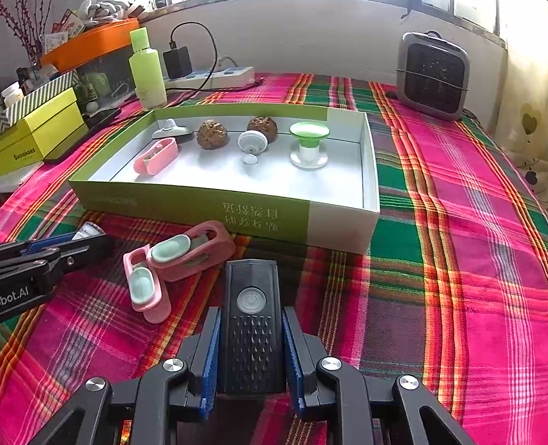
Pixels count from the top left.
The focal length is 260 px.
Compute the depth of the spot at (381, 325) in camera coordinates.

12.0 cm.

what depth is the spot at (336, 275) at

14.3 cm.

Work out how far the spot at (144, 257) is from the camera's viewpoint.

14.0 cm.

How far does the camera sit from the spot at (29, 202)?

23.0 cm.

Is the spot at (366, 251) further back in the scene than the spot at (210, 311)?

Yes.

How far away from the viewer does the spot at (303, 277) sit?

14.3 cm.

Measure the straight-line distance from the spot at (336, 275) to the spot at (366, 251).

2.7 cm.

